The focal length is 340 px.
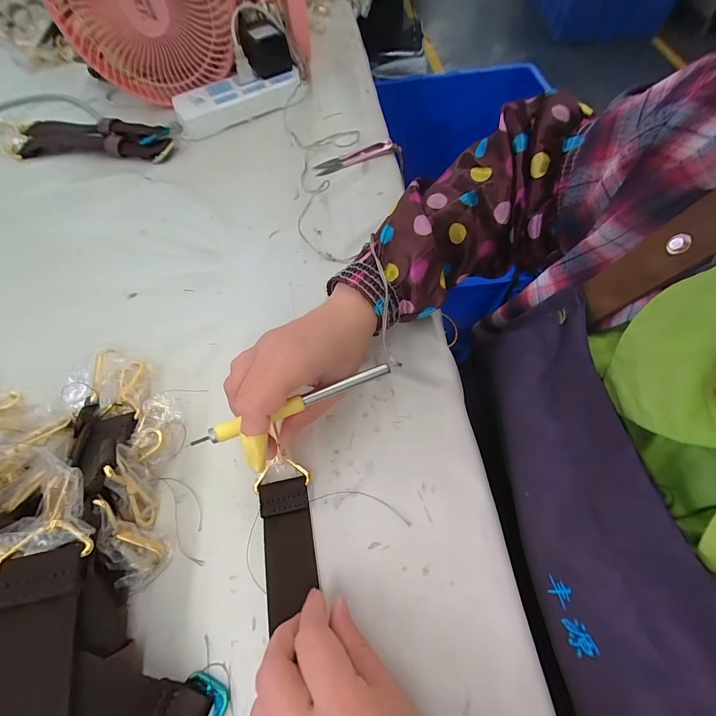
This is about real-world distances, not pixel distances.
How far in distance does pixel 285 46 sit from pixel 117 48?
0.833 feet

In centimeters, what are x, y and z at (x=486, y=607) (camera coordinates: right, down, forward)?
(8.3, 16.1, 21.7)

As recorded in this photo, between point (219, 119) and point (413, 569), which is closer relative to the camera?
point (413, 569)

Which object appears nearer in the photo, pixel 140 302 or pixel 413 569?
pixel 413 569

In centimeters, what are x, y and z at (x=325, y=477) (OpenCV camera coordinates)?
(-2.5, 9.3, 26.2)

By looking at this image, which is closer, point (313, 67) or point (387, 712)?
point (387, 712)

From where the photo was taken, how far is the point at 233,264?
36.9cm

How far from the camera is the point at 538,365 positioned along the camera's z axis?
0.824 feet

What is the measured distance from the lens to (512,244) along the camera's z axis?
306 millimetres

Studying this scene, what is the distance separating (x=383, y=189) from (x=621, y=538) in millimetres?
392

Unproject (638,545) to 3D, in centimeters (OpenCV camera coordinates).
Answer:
(14.1, 9.4, 16.9)

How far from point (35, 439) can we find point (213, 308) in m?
0.173

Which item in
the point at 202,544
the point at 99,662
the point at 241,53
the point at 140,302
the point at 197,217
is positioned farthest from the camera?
the point at 241,53

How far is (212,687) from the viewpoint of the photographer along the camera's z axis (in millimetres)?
205

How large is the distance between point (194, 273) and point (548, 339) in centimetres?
34.7

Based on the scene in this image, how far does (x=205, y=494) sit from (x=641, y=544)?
0.908 ft

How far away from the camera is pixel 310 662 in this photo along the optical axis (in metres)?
0.162

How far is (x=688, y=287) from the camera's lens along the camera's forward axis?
0.163 metres

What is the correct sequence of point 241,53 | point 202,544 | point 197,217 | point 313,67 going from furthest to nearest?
point 313,67
point 241,53
point 197,217
point 202,544

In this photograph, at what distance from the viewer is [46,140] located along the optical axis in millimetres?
503

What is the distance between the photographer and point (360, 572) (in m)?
0.232

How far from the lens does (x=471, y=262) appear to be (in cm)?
30.1

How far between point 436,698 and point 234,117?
0.677 m
